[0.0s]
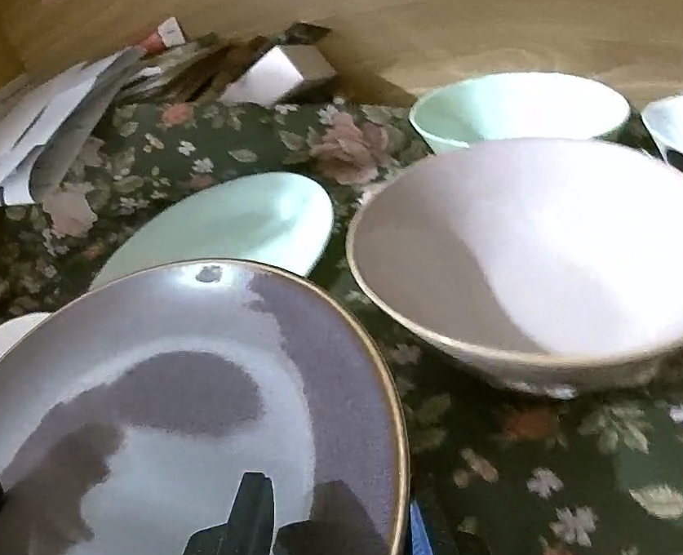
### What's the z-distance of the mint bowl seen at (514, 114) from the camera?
Roughly 0.356 m

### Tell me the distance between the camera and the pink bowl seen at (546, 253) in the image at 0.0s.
Roughly 0.235 m

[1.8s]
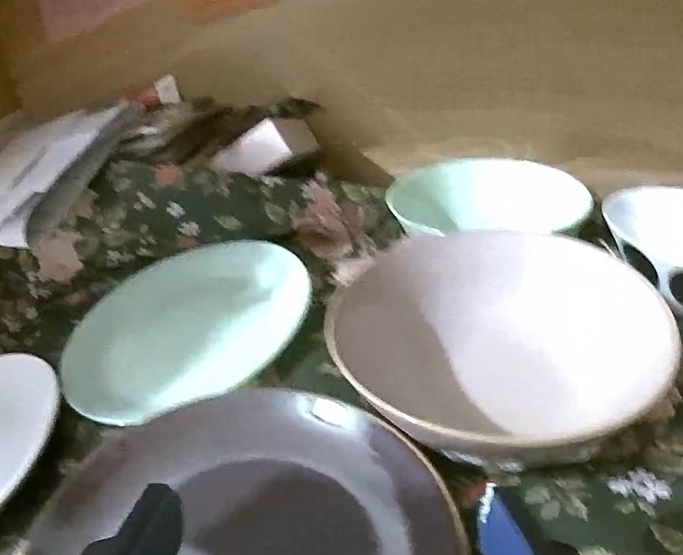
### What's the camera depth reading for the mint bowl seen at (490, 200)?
Roughly 0.396 m

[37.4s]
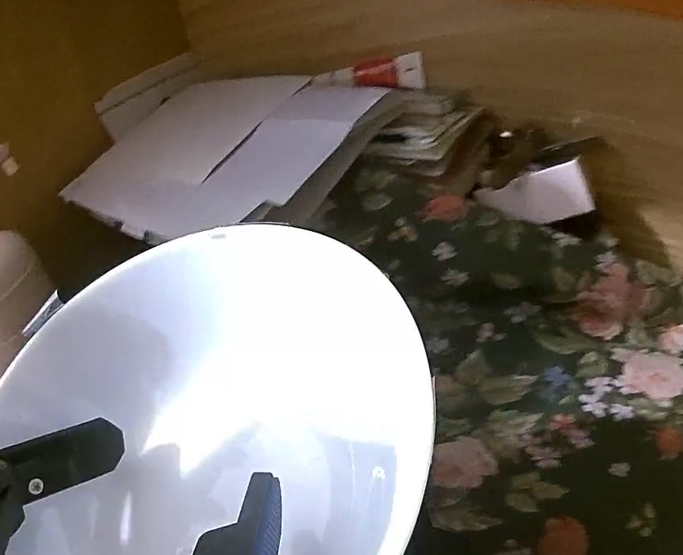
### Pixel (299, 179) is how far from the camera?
Roughly 0.244 m

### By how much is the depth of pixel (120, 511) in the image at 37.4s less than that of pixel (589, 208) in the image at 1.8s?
0.160 m

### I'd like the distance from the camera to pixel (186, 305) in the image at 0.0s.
Roughly 0.180 m

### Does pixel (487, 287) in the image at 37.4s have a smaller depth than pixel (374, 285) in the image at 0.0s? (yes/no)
No

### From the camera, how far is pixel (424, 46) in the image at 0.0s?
Roughly 0.370 m

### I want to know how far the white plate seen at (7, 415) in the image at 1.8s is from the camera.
Roughly 0.290 m

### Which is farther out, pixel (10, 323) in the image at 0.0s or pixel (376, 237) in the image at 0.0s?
Pixel (10, 323) in the image at 0.0s

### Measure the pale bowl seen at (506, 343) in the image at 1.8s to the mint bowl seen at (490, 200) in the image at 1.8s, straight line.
Roughly 0.171 m

